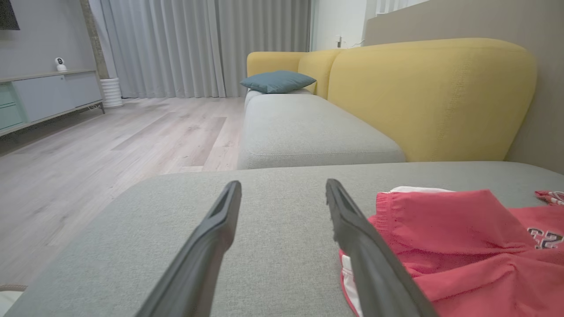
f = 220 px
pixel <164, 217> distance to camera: 0.338 m
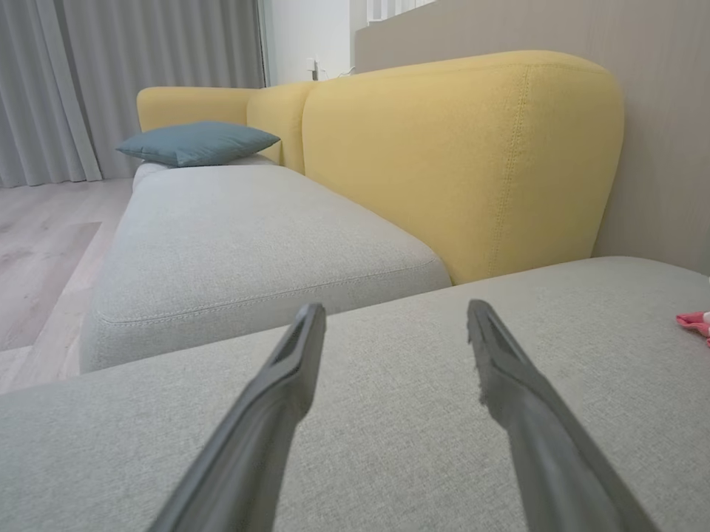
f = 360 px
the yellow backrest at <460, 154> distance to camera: 0.631 m
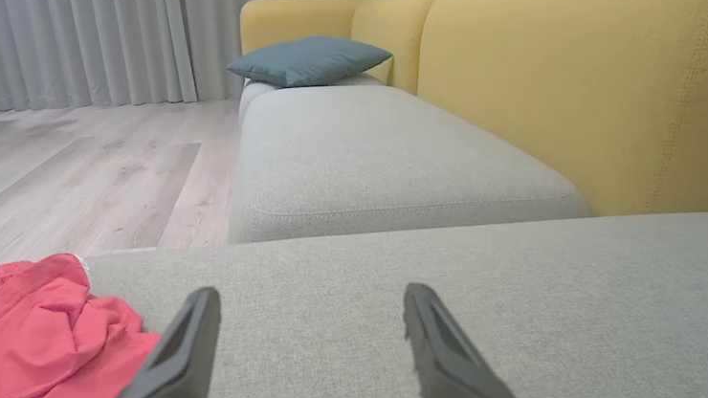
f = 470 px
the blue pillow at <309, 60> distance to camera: 1.753 m
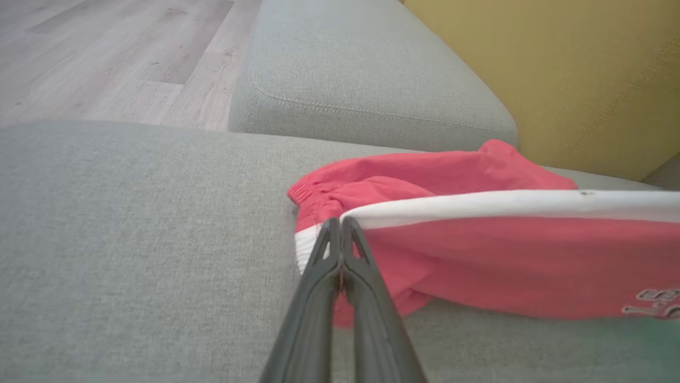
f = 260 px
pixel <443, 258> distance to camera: 0.125 m
